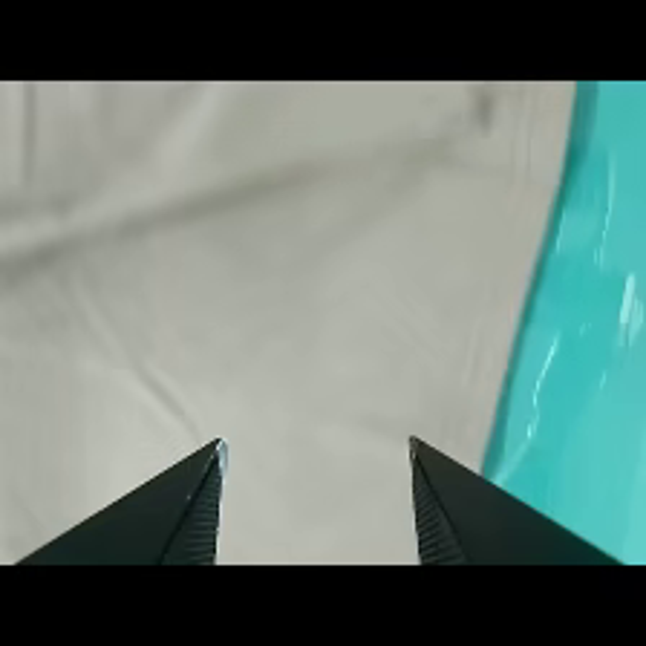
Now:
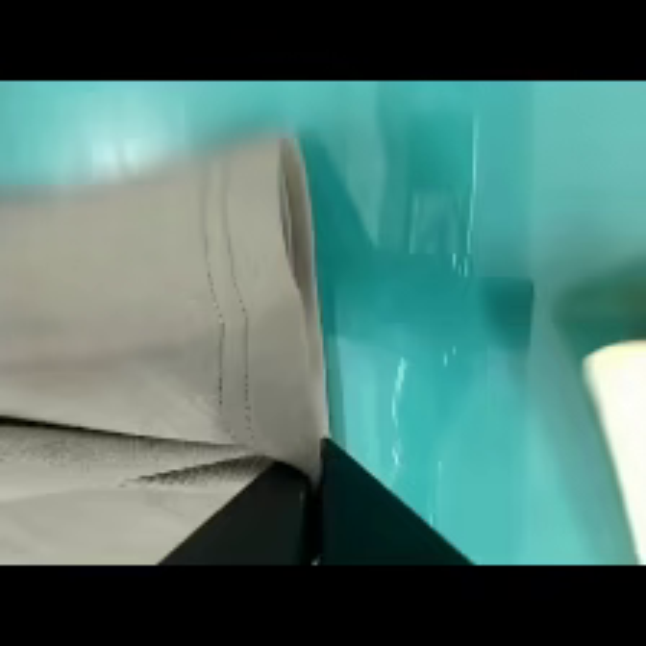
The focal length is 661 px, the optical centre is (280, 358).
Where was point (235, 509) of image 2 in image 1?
on the gripper
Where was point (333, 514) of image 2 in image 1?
on the gripper
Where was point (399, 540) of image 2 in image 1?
on the gripper
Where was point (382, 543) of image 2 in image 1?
on the gripper
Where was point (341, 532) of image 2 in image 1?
on the gripper
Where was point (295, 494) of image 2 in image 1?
on the gripper
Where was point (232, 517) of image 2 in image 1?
on the gripper
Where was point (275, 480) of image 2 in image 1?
on the gripper
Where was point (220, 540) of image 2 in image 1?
on the gripper
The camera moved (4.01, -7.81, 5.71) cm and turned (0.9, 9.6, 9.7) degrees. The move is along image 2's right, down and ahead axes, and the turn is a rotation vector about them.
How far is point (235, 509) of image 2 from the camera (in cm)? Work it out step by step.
In image 1: it moves with the camera, so can't triangulate
Depth by eye ≈ 12.3 cm
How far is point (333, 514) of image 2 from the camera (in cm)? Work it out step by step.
In image 1: it moves with the camera, so can't triangulate
Depth by eye ≈ 12.3 cm
